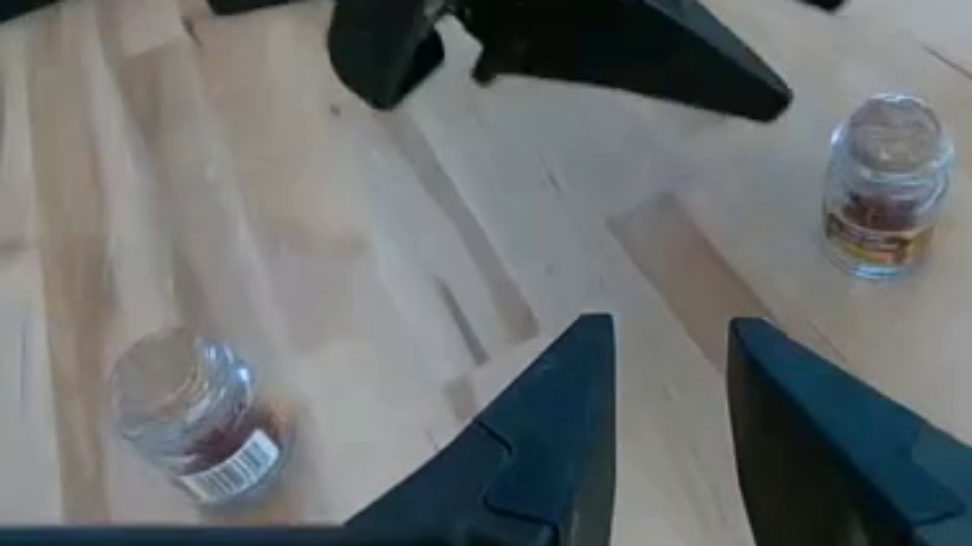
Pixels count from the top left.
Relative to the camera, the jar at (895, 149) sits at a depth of 0.28 m.
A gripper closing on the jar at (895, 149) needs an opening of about 0.04 m.
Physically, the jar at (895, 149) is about 0.07 m in length.
